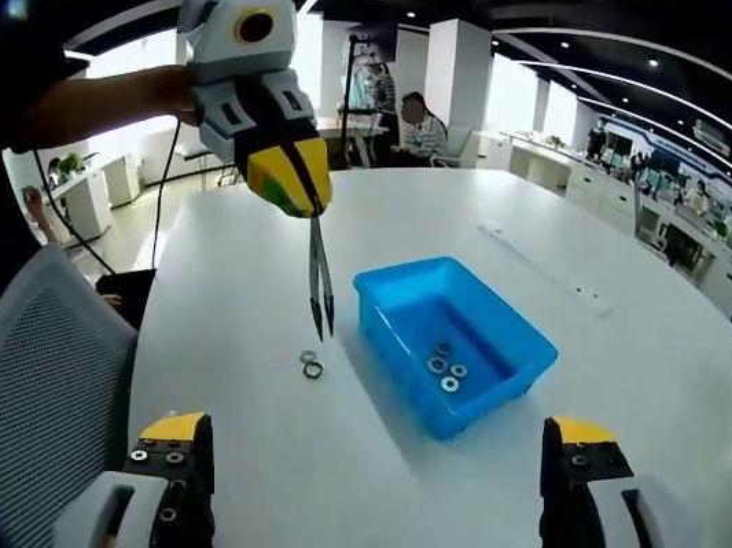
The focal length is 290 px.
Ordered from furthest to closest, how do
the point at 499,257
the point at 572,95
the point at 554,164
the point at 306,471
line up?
the point at 572,95 → the point at 554,164 → the point at 499,257 → the point at 306,471

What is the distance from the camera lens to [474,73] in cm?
337.2

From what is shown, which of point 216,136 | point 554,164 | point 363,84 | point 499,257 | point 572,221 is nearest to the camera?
point 216,136

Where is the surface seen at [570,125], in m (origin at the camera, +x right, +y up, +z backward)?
(4.140, 3.162, -4.308)

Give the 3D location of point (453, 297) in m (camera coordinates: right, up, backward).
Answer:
(0.099, -0.026, -0.316)

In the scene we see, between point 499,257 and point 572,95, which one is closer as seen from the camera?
point 499,257

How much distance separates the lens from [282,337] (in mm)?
277

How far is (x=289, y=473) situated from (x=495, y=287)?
0.329 meters

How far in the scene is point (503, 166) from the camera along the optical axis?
2.824m

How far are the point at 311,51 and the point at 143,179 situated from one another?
9.810ft

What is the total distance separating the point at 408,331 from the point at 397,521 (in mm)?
184

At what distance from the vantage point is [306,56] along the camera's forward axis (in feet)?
10.163

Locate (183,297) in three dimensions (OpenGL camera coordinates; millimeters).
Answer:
(-235, -26, -319)

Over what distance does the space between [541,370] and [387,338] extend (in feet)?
0.423

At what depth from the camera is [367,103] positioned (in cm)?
171.3

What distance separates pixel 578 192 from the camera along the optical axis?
1975mm

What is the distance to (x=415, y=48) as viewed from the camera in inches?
133.97

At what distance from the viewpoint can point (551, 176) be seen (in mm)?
2770

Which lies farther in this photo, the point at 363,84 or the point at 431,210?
the point at 363,84

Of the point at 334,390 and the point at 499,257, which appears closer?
the point at 334,390

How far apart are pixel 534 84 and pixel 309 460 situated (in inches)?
239.17

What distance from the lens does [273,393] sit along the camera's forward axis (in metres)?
0.221

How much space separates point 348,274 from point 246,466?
0.856 ft
